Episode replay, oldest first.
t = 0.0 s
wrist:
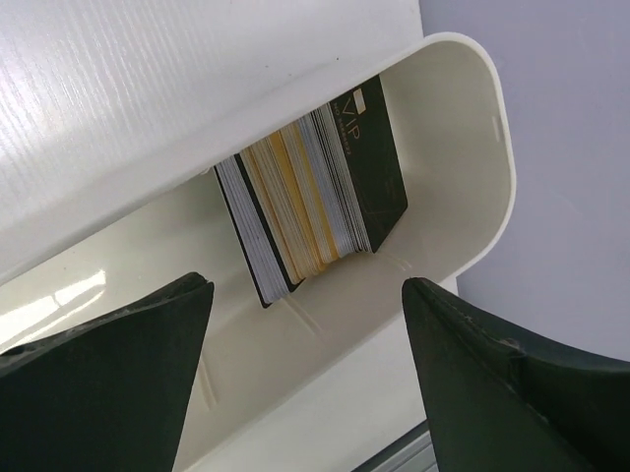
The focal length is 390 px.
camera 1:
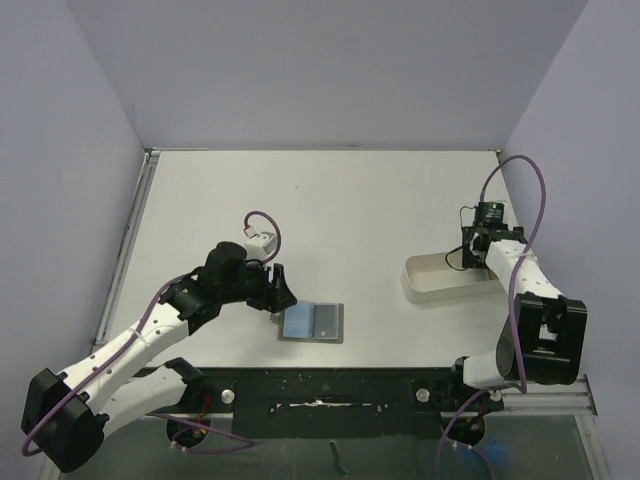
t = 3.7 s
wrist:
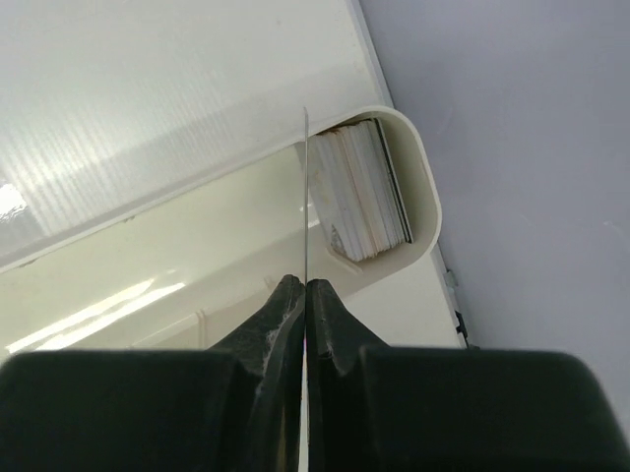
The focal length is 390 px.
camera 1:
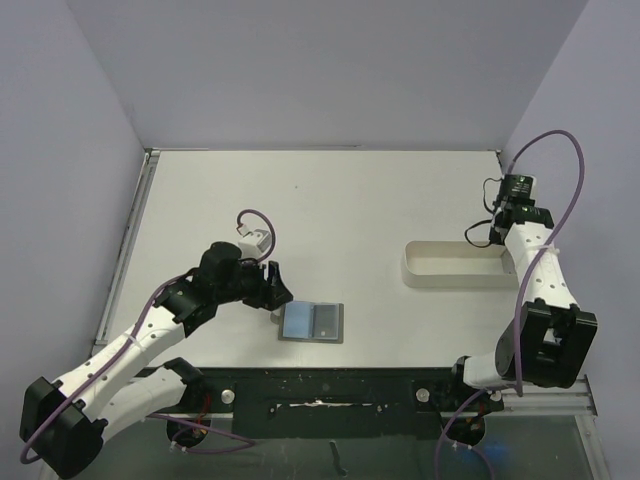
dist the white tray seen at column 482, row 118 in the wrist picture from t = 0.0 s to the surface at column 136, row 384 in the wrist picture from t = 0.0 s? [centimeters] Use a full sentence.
The Euclidean distance from the white tray seen at column 482, row 118 in the wrist picture from t = 0.0 s to the surface at column 136, row 384 in the wrist picture from t = 0.0 s measures 17.7 centimeters.

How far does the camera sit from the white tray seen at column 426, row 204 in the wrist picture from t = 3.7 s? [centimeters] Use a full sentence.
Seen from the camera, the white tray seen at column 426, row 204 in the wrist picture from t = 3.7 s lies at a depth of 24.9 centimeters.

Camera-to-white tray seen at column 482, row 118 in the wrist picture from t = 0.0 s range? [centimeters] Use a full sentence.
The camera sees the white tray seen at column 482, row 118 in the wrist picture from t = 0.0 s at a depth of 18.2 centimeters.

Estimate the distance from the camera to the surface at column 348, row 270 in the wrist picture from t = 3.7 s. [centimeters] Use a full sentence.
Seen from the camera, the surface at column 348, row 270 in the wrist picture from t = 3.7 s lies at a depth of 26.4 centimeters.

